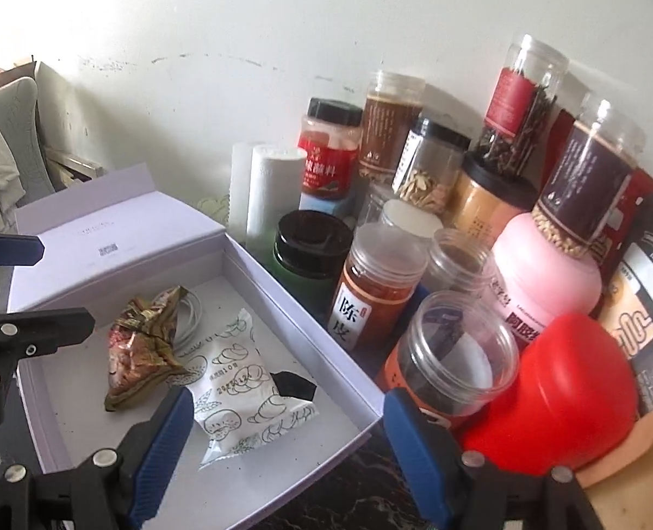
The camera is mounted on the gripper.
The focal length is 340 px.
how far the open pale lilac box near (290, 317) from the crumpled red-and-gold snack packet near (143, 344) 12.3 cm.
ok so pixel (370, 265) and the open pale lilac box near (290, 317), which one is further away from the camera in this shot The open pale lilac box near (290, 317).
Could you figure out which of the pink jar near (546, 274) and pixel (101, 258) is farther away? Pixel (101, 258).
quick check: pixel (156, 197) or the crumpled red-and-gold snack packet near (143, 344) closer to cam? The crumpled red-and-gold snack packet near (143, 344).
I'm trying to figure out if pixel (317, 354) or pixel (437, 321) is closer to the camera. Which? Pixel (437, 321).
How far away from the viewer does pixel (519, 93) sit? 23.6 cm.
How far apart are pixel (317, 354) and the pink jar near (546, 274) in real space, point to point? 19.3 cm.
